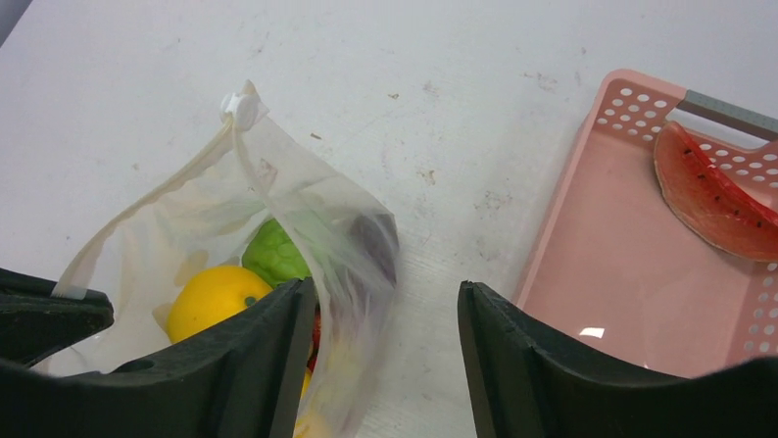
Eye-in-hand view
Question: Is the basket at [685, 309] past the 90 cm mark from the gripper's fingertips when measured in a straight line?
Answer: No

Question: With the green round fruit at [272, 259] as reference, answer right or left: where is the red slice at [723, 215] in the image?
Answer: Right

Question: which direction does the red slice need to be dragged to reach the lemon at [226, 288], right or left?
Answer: Left

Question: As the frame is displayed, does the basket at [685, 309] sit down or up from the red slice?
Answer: Down

